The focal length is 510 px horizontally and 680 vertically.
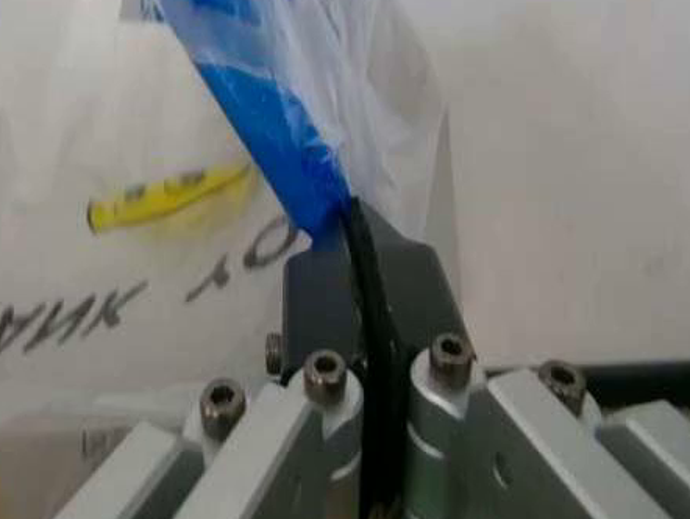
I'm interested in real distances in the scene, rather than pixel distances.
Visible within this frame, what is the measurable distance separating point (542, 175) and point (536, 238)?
2.16 inches

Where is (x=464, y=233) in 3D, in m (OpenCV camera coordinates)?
(0.124, -0.021, 0.546)

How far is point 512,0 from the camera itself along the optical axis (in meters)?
0.43

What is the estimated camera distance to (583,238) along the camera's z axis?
0.53 metres

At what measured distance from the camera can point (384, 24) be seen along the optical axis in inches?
17.96

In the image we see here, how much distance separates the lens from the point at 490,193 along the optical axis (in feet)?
1.71

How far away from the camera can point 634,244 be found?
526 millimetres

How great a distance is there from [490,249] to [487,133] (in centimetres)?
10.2

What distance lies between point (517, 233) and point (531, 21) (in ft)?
0.54

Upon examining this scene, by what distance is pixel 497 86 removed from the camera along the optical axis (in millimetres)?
470

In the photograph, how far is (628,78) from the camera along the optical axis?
1.488 feet

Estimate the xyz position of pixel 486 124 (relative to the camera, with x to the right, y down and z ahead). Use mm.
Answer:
(132, -96, 488)

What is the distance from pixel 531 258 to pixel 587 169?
3.51 inches

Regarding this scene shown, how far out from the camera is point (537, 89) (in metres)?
0.47

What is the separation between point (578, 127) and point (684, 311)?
20.3cm

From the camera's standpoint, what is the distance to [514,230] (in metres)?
0.54

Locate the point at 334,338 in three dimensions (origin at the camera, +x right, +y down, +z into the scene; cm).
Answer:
(-0.2, 1.1, 9.8)

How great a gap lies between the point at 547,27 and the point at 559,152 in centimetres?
9.3
